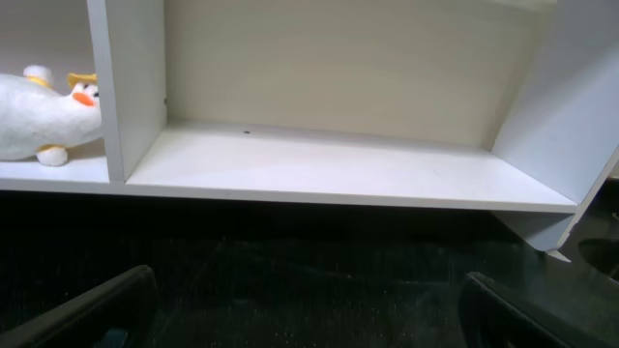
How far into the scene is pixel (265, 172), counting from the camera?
That's 347 mm.

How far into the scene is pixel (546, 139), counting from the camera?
That's 450 mm.

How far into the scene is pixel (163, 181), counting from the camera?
That's 301 mm.

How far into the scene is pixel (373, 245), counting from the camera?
That's 406 mm.

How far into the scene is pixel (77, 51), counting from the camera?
That's 402 mm.

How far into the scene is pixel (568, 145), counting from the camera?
That's 421 mm.

